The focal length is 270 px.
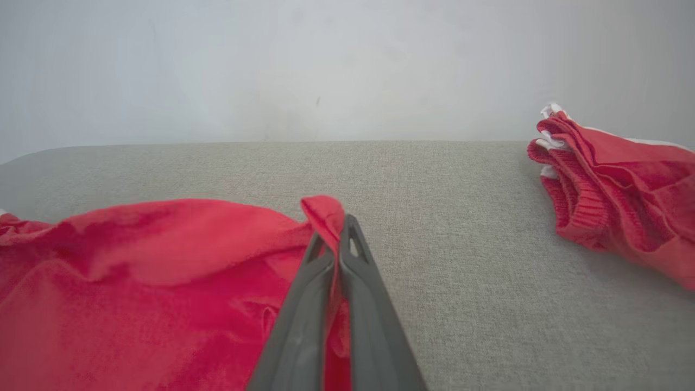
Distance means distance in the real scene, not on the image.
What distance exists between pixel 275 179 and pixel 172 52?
369 millimetres

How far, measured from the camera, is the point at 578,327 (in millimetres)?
137

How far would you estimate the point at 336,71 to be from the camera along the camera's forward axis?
420 millimetres

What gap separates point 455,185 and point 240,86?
411 mm

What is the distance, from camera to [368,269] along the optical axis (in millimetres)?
78

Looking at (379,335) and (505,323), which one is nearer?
(379,335)

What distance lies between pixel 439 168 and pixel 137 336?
278 millimetres

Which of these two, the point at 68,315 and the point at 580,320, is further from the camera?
the point at 68,315

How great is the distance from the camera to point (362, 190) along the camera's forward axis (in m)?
0.244

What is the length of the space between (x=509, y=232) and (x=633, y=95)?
40.1 centimetres

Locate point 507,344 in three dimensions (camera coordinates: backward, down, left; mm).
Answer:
(-135, 67, -86)

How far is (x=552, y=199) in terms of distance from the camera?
21.3 cm

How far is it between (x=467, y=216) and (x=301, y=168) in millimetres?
174

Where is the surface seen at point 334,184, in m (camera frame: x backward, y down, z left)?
(-0.256, -0.031, 0.010)

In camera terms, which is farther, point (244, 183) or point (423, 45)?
point (423, 45)

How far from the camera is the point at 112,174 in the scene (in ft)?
1.071

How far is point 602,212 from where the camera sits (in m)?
0.148

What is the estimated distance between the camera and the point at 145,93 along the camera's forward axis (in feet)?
1.636

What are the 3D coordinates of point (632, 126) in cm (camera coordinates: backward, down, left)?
(-38.9, -14.2, -45.6)

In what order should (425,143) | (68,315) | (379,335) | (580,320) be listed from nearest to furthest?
1. (379,335)
2. (580,320)
3. (68,315)
4. (425,143)

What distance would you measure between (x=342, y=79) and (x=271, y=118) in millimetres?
154

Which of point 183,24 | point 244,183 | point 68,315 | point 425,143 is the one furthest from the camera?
point 183,24

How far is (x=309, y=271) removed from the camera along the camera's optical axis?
0.256 feet
